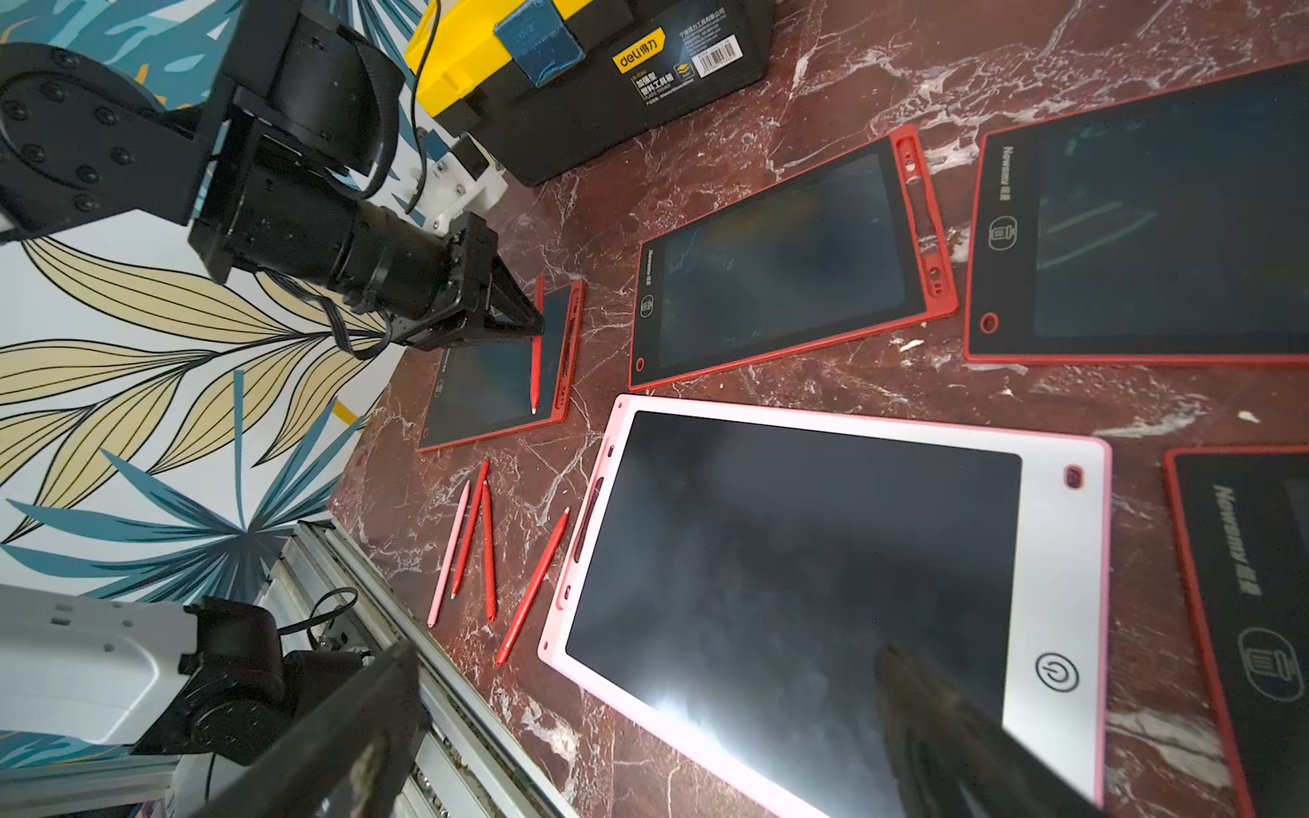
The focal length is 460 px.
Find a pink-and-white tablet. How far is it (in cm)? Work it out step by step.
Position in the image: (779, 538)
Endpoints: (556, 591), (1105, 640)
Apparent span = sqrt((1105 - 556)^2 + (640 - 591)^2) = 551 px
True span ≈ 28.9 cm
Distance = focal length * true span / apparent span = 460 * 28.9 / 551 = 24.1 cm
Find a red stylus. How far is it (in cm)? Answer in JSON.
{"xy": [561, 526], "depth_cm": 35.6}
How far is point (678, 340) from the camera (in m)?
0.360
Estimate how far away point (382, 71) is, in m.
0.240
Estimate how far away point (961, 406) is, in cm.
23.8
